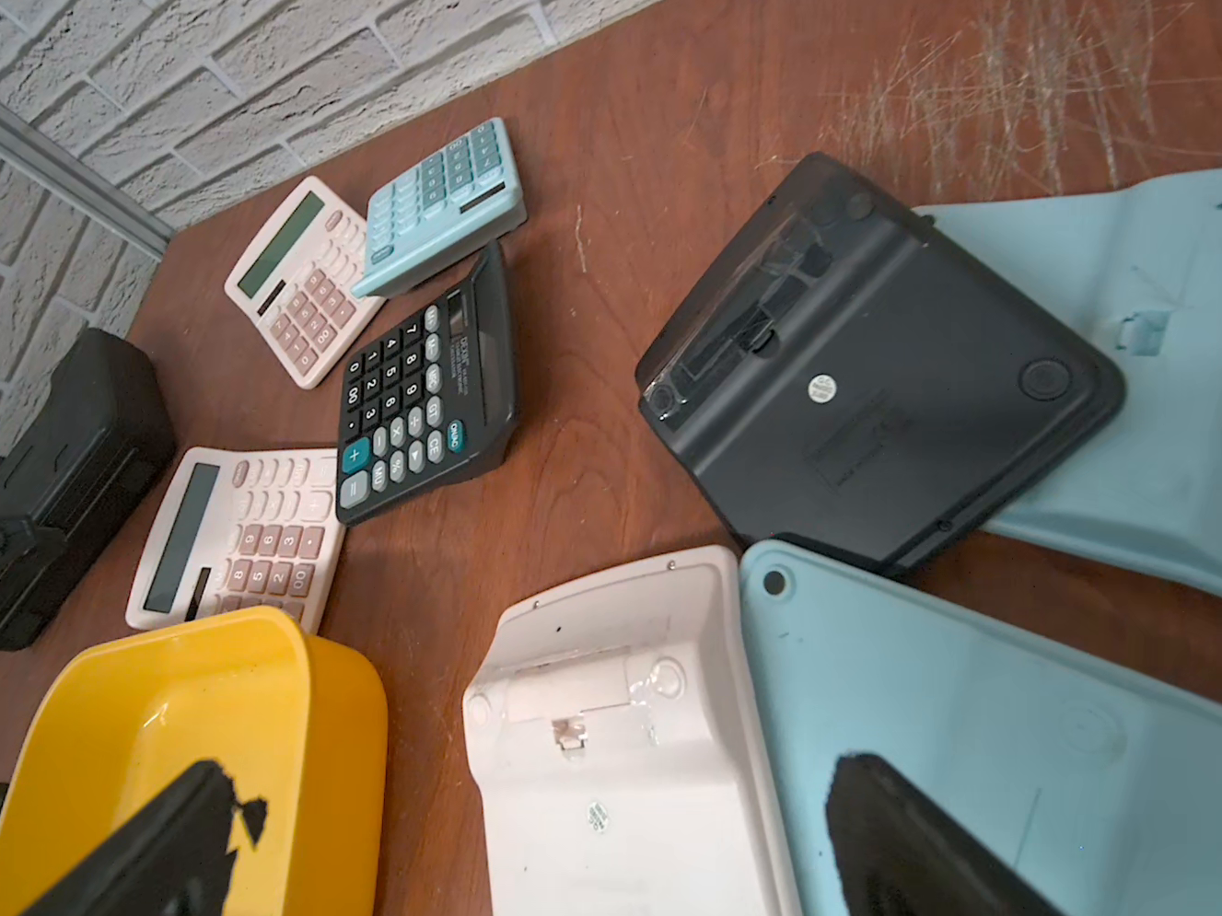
Prompt: Turning the picture 90 degrees clockwise into portrait, which half would hold the shallow yellow plastic storage box at 239,692, the top or bottom?
Response: top

Prompt: If we cropped this photo down to only its right half, would the white calculator at 301,266 still be in it?
Response: no

